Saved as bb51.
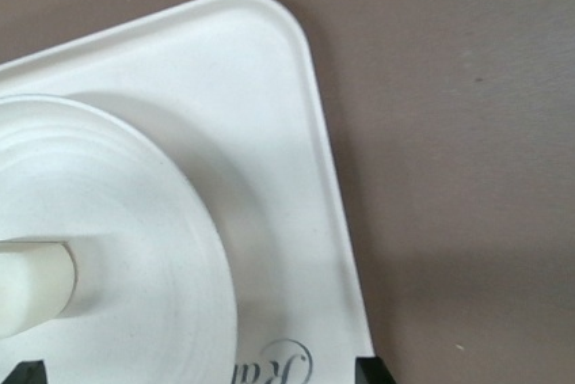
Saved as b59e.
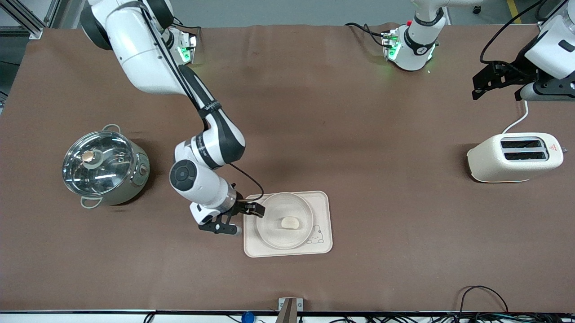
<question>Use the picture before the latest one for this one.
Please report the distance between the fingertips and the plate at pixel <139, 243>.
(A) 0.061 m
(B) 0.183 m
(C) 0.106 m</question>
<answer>C</answer>
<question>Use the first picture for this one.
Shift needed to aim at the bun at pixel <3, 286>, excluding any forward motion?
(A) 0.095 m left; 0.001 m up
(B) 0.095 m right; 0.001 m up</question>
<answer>A</answer>
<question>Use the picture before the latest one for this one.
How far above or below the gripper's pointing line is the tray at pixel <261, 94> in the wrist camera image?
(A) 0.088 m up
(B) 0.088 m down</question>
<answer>A</answer>
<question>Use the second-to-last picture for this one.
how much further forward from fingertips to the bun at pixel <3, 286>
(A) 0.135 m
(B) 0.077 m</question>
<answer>B</answer>
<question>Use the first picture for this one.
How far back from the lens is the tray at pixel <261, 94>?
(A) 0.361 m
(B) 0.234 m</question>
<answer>B</answer>
